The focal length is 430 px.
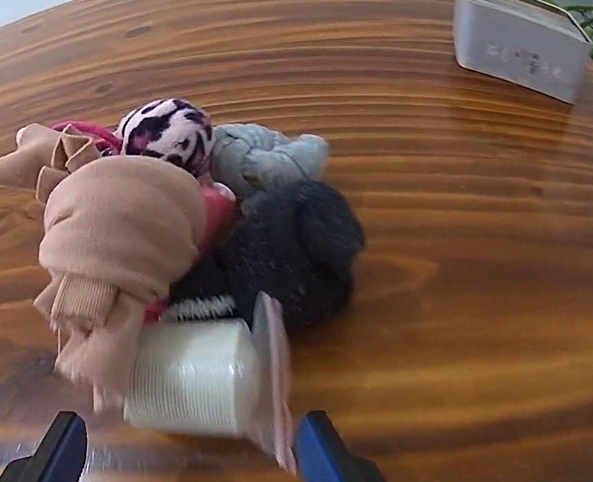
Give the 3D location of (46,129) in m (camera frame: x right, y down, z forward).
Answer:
(-0.095, -0.048, 0.144)

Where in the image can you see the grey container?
[523,41]

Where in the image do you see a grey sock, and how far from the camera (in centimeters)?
(269, 152), 18.4 centimeters

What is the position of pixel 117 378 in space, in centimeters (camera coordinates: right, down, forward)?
(-5.0, 3.8, 10.8)

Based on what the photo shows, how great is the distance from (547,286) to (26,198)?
0.30 meters

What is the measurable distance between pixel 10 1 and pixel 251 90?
6.428 ft

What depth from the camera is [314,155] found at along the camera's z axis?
18.8cm

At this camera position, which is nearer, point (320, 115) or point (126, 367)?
point (126, 367)

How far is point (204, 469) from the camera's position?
5.27 inches

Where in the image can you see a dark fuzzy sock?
[297,253]

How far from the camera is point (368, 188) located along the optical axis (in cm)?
21.9

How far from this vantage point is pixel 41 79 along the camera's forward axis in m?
0.33

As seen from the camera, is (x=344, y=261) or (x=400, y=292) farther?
(x=400, y=292)

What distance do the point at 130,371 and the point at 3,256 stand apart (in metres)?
0.15

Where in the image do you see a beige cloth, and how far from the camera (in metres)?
(116, 232), 0.111 metres

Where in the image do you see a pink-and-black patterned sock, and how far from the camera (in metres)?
[168,135], 0.155 metres

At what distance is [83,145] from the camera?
0.435 ft

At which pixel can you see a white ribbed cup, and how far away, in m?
(192, 378), 0.117 m

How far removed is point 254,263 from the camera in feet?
0.43

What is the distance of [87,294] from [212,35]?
31.2 centimetres

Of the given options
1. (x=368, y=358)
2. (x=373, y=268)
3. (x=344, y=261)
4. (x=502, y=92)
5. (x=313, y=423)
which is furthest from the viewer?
(x=502, y=92)

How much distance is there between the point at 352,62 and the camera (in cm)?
30.4

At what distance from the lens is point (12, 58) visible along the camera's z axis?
388 mm
